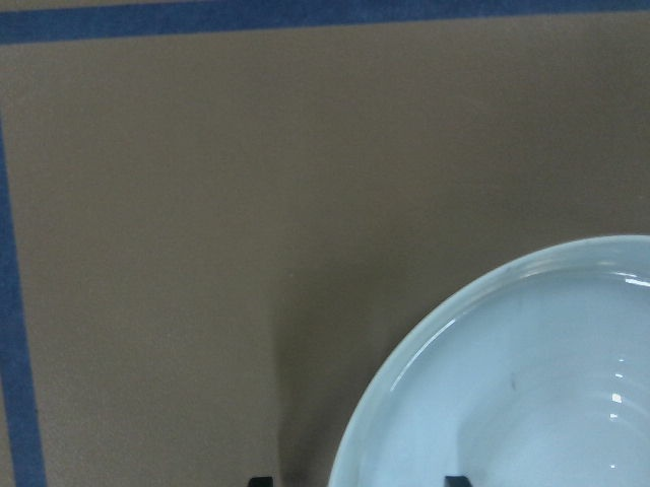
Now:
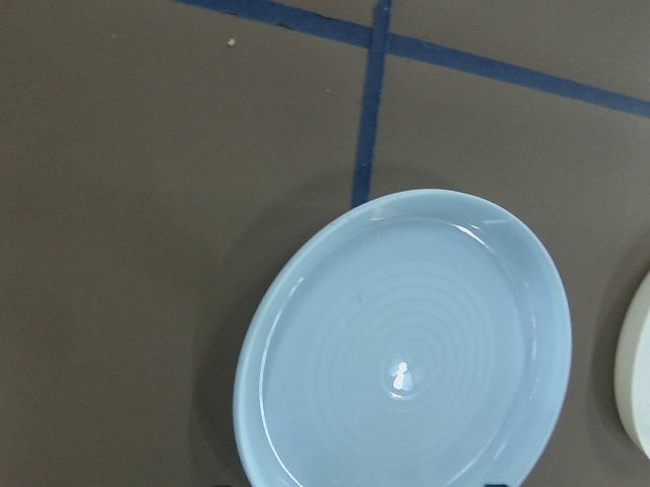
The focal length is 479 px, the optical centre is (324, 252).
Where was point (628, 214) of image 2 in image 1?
out of view
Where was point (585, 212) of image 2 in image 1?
out of view
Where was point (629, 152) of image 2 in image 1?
out of view
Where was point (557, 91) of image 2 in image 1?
out of view
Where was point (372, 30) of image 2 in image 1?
out of view
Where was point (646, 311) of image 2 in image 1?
out of view
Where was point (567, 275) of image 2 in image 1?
out of view
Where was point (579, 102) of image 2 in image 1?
out of view
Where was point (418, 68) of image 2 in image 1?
out of view
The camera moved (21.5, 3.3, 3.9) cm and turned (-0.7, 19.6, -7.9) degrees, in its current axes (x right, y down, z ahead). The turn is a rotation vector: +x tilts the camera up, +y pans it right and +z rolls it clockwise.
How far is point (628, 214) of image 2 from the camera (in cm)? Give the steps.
Same point in image 1: out of view, so can't triangulate
Depth ~ 31.4 cm
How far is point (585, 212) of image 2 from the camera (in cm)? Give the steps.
Same point in image 1: out of view, so can't triangulate
Depth ~ 29.8 cm
